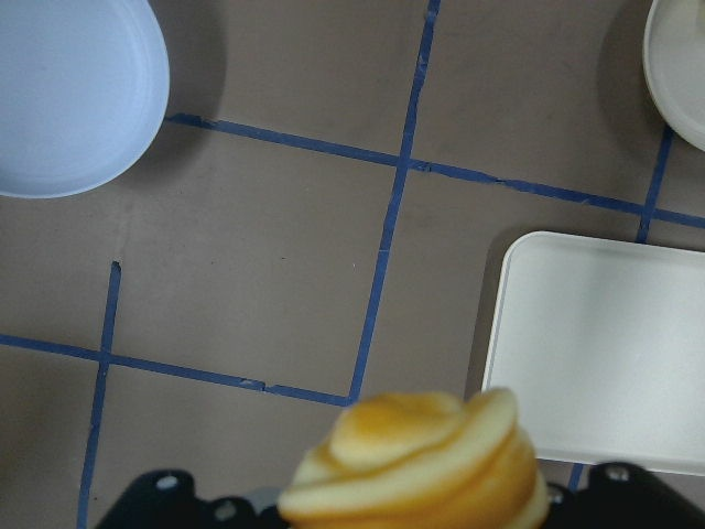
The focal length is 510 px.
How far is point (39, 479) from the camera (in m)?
0.51
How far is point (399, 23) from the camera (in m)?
0.46
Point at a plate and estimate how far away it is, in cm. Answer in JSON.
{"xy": [84, 63], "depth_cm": 45.7}
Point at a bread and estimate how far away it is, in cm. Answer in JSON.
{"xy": [424, 460], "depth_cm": 12.3}
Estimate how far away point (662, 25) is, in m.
0.45
